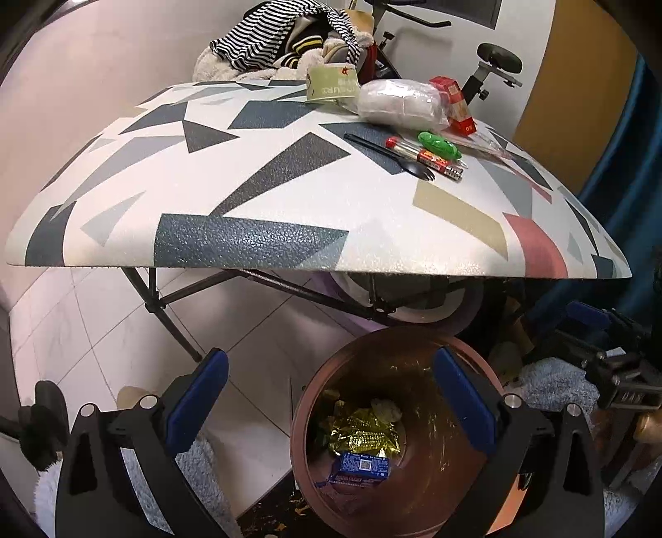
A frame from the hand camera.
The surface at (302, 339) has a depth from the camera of 0.626 metres.
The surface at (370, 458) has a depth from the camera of 0.339 metres.
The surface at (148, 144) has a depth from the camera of 0.204 metres.
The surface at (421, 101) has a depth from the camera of 0.240 metres.
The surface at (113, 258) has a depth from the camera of 0.120 metres.
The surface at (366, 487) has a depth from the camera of 0.329 metres.
